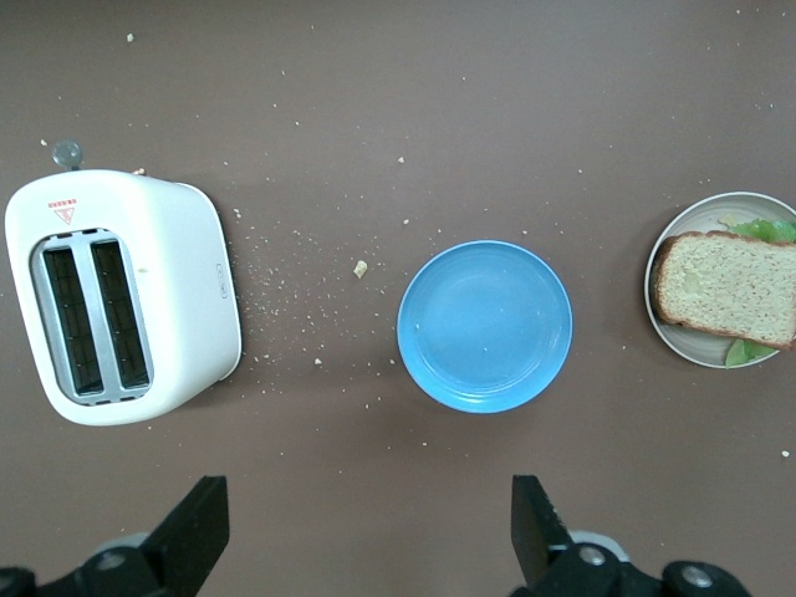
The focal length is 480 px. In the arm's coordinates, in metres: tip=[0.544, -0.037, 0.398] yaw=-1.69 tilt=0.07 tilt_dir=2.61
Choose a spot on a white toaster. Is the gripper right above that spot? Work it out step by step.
White toaster: at (120, 264)
Spot straight below the gripper: (402, 308)
Error right in the picture ~ -0.247 m
Error up in the picture ~ 0.062 m
Picture right, in the arm's axes = (cos(yaw), sin(yaw)) = (cos(-1.69), sin(-1.69)) = (-0.119, -0.993)
Picture up, in the arm's axes = (-sin(yaw), cos(yaw)) = (0.993, -0.119)
Move = error right * picture right + error up * picture up = -0.247 * (-0.119, -0.993) + 0.062 * (0.993, -0.119) = (0.091, 0.238) m
Goal = tip + move = (0.544, -0.037) + (0.091, 0.238) = (0.635, 0.201) m
Length of the move = sqrt(0.091**2 + 0.238**2) = 0.255 m
Lined up (within 0.02 m)? 0.255 >= 0.02, so no
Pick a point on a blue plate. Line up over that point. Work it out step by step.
Blue plate: at (485, 316)
Spot straight below the gripper: (402, 308)
Error right in the picture ~ 0.096 m
Error up in the picture ~ -0.014 m
Picture right, in the arm's axes = (cos(yaw), sin(yaw)) = (cos(-1.69), sin(-1.69)) = (-0.119, -0.993)
Picture up, in the arm's axes = (-sin(yaw), cos(yaw)) = (0.993, -0.119)
Move = error right * picture right + error up * picture up = 0.096 * (-0.119, -0.993) + (-0.014) * (0.993, -0.119) = (-0.025, -0.094) m
Goal = tip + move = (0.544, -0.037) + (-0.025, -0.094) = (0.519, -0.131) m
Length of the move = sqrt((-0.025)**2 + (-0.094)**2) = 0.097 m
Lined up to begin with (within 0.02 m)? 0.097 >= 0.02, so no
